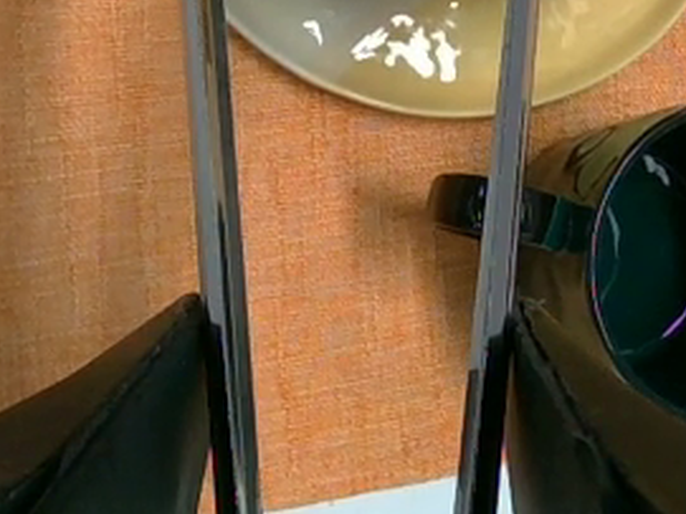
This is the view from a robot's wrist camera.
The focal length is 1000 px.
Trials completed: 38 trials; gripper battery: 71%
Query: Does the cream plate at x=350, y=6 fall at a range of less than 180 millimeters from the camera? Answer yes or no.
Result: no
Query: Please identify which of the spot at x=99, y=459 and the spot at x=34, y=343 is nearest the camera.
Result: the spot at x=99, y=459
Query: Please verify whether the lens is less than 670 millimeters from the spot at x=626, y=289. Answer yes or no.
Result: yes
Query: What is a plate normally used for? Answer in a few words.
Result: Serving or holding food.
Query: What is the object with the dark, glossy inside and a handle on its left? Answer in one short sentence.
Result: It is a mug.
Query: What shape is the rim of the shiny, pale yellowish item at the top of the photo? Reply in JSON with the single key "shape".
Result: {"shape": "round"}
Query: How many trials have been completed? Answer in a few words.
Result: 38 trials
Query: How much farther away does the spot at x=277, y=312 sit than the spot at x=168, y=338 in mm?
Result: 188 millimeters
